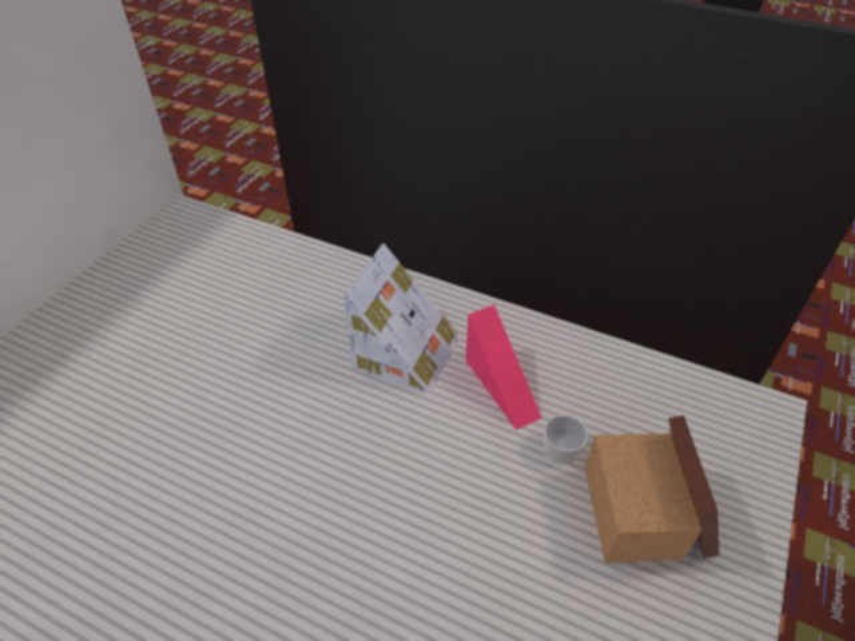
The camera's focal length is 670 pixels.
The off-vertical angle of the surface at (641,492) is 90 deg.
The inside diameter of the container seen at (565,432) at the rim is 5.3 centimeters.
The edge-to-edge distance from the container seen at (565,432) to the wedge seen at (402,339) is 17.5 centimeters.
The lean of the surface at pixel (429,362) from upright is 40 deg.
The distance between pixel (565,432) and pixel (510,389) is 9.4 centimeters.
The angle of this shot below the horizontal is 47 deg.
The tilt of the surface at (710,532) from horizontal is 90 deg.
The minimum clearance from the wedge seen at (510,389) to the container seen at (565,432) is 2.8 centimeters.
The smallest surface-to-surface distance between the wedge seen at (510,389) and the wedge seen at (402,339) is 2.4 centimeters.
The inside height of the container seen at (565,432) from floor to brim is 3.2 centimeters.
